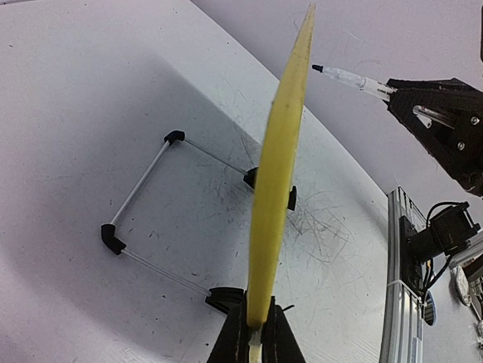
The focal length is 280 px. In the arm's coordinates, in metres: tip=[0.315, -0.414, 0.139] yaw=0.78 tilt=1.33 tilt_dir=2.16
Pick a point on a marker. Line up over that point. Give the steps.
Marker: at (368, 85)
Where the gripper would land: (147, 349)
Gap right in the image ≈ 0.041 m
Gap up in the image ≈ 0.130 m
Image right, in the arm's axes = (cos(yaw), sin(yaw)) = (cos(0.78), sin(0.78)) = (0.711, 0.703)
Image up, in the arm's axes = (-sin(yaw), cos(yaw)) = (-0.703, 0.711)
Move = gap right × image right + gap up × image up = 0.041 × (0.711, 0.703) + 0.130 × (-0.703, 0.711) = (-0.062, 0.121) m
New position = tip + move = (0.315, -0.414) + (-0.062, 0.121) = (0.253, -0.293) m
Distance to move = √((-0.062)² + 0.121²) = 0.136 m
Lined up before moving (within 0.02 m)? 0.136 ≥ 0.02, so no
